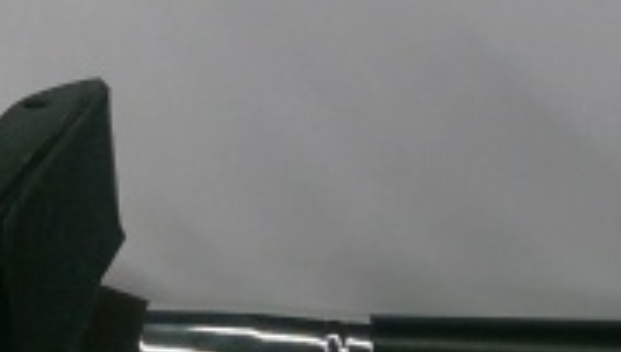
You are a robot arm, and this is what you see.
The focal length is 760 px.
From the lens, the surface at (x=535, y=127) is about 203 mm away.
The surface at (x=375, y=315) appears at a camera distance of 177 mm.
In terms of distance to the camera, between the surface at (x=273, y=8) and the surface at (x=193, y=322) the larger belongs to the surface at (x=273, y=8).
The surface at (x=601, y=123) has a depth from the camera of 204 mm.
